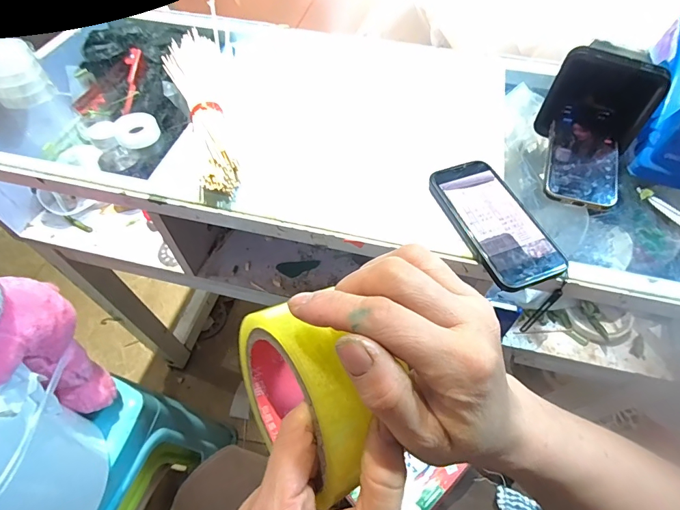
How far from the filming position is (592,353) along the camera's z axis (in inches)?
19.40

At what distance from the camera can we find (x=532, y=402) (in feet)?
0.69

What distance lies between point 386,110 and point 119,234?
0.45 m

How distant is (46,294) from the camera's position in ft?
1.61

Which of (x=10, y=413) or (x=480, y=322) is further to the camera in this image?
(x=10, y=413)

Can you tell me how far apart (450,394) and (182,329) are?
108.9 centimetres

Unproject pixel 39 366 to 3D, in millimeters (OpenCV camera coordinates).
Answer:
(-362, 134, 471)

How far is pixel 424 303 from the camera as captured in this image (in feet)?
0.50

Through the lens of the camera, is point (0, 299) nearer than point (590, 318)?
Yes

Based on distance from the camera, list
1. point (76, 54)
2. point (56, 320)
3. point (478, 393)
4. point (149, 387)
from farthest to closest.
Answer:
point (149, 387)
point (76, 54)
point (56, 320)
point (478, 393)

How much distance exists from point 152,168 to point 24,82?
237mm

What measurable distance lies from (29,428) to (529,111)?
29.47 inches

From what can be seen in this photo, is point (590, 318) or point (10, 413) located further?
point (590, 318)

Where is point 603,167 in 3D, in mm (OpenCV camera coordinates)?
(297, -99, 425)

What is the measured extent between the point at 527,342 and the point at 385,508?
1.374ft

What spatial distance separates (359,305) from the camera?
15.1 centimetres

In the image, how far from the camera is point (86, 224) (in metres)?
0.62

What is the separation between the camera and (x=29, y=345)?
0.44 metres

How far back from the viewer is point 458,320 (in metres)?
0.15

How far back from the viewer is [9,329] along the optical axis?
1.388ft

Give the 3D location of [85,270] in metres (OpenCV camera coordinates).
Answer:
(-0.459, 0.028, 0.705)

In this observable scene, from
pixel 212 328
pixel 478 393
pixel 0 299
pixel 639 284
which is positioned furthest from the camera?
pixel 212 328

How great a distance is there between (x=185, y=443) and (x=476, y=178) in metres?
0.71
